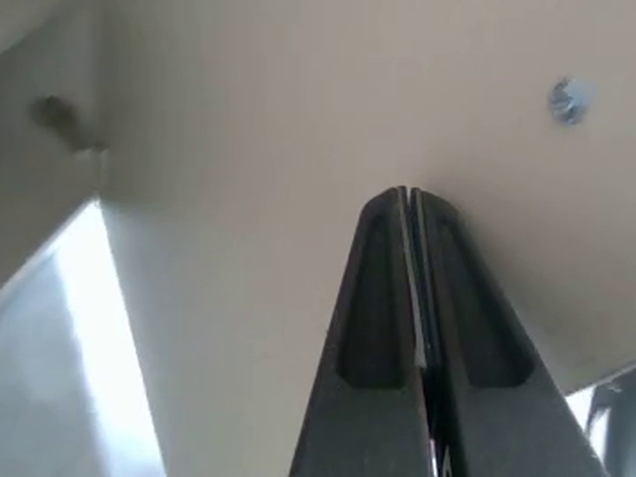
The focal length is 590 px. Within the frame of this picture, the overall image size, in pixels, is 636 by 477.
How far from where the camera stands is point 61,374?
675 millimetres

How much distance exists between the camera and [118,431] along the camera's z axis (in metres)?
0.680

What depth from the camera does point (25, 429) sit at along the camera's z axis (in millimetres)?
639

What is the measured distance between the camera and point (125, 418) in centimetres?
68.7

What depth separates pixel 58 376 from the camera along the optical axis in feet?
2.207

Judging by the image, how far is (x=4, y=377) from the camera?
64.9 centimetres
